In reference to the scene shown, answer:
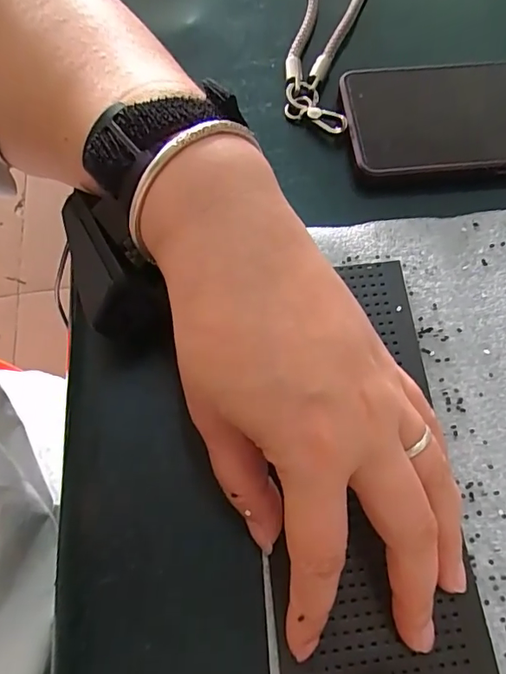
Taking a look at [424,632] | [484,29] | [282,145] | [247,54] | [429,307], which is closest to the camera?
[424,632]

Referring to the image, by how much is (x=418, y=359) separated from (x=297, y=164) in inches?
5.14

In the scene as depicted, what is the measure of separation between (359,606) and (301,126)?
248 mm

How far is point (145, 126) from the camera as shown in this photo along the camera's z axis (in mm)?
175

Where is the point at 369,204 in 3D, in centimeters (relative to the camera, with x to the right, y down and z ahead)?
(7.0, -8.0, 28.4)

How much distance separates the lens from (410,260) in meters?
0.247

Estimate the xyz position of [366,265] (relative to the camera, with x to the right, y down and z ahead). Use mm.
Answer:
(58, -37, 245)

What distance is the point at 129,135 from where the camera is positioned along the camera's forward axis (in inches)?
6.92

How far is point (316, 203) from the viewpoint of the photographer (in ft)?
0.920

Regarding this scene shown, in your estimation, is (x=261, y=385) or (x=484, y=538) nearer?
(x=261, y=385)

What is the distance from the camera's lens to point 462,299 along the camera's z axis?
0.242m

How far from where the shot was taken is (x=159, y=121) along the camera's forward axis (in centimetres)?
17.5

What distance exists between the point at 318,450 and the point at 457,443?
9.6 cm

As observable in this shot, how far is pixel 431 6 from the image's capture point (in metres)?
0.349

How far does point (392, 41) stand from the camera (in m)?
0.345

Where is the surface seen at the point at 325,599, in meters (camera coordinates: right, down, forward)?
(0.025, 0.089, 0.171)

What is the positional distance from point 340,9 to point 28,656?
15.69 inches

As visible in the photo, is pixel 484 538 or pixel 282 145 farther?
pixel 282 145

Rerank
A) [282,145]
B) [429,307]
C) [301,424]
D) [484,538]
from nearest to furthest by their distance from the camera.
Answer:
[301,424]
[484,538]
[429,307]
[282,145]

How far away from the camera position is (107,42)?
0.673 ft

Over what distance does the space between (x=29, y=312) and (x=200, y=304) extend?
1015 mm

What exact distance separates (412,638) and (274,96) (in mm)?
283

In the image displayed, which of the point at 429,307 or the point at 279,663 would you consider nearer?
the point at 279,663
